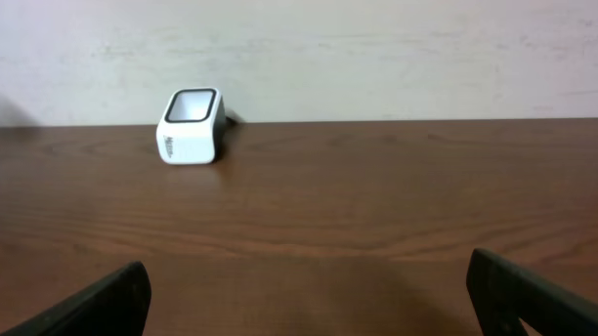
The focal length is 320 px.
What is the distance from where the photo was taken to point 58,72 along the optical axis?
0.611 meters

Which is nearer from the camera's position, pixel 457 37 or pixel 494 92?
pixel 457 37

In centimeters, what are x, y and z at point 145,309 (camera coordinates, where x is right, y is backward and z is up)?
(-4.6, -9.4, -4.2)

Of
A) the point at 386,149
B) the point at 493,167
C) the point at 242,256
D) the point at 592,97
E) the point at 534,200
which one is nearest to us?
the point at 242,256

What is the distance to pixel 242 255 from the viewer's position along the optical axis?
0.330 m

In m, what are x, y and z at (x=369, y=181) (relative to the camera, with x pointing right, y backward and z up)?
(0.097, -0.432, -0.018)

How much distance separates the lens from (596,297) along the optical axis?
265 mm

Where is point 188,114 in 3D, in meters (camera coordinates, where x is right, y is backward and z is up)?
(-0.173, -0.494, 0.083)

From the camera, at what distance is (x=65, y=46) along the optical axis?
0.583 metres

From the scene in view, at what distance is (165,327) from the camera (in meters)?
0.264

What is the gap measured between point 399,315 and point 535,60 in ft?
1.668

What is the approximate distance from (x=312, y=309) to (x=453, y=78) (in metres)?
0.472

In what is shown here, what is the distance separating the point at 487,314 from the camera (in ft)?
0.284

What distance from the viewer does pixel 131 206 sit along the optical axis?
0.413 meters

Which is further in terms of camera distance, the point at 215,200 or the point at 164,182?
the point at 164,182

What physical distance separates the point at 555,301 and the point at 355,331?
8.48 inches

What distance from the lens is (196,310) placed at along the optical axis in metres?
0.277

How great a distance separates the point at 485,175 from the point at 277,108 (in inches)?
14.43

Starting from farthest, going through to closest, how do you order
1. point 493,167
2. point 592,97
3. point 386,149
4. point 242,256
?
1. point 592,97
2. point 386,149
3. point 493,167
4. point 242,256

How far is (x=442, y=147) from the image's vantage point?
0.502 meters

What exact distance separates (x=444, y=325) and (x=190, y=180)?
1.185 feet

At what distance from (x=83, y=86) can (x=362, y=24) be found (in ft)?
1.782

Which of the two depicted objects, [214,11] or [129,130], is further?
[129,130]
